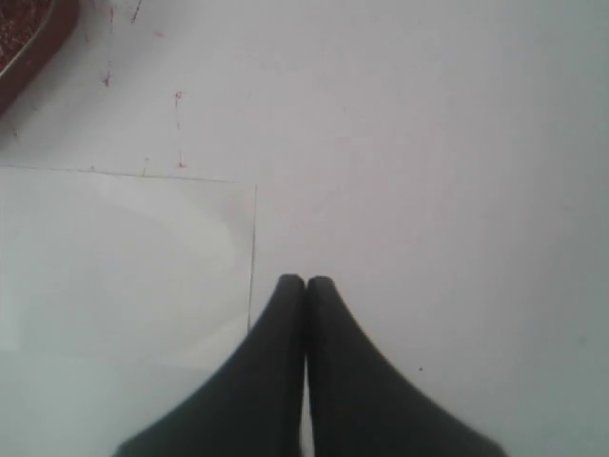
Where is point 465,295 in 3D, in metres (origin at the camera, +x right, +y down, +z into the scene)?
(0.085, 0.045, 0.246)

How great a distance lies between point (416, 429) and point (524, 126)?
0.214 metres

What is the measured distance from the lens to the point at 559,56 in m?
0.236

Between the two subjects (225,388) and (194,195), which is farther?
(194,195)

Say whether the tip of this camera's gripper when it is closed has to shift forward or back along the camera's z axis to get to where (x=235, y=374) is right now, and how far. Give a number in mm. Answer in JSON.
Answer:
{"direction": "back", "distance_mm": 43}

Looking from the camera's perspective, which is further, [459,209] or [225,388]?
[459,209]

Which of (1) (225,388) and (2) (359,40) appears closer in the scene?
(1) (225,388)

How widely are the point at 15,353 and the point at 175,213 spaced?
12.3cm

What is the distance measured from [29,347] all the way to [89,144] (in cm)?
11.9

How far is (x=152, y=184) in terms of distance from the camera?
0.256m

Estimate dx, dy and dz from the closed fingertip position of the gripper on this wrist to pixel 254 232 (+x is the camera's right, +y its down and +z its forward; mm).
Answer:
(-28, -21, 134)

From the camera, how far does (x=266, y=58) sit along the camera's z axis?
0.248 m

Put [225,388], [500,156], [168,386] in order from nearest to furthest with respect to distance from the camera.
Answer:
[225,388] → [500,156] → [168,386]

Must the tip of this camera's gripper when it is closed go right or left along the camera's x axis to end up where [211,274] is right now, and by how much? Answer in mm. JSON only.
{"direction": "left", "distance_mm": 52}

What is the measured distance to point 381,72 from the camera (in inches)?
9.60

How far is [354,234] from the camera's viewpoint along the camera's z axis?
0.816ft

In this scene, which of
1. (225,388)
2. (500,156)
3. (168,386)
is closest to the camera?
(225,388)

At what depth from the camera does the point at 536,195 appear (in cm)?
24.0

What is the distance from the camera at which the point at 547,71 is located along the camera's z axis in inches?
9.34

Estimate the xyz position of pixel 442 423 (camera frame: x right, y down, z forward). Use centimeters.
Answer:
(1.9, 2.9, 6.4)

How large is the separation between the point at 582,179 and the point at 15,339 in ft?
1.039

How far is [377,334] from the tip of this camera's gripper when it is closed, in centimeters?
14.0

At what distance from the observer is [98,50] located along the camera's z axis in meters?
0.256

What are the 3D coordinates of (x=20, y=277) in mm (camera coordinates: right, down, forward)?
(-158, 38, 265)

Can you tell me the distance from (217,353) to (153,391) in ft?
0.139

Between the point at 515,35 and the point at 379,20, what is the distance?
0.224ft

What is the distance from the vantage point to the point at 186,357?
0.853 ft
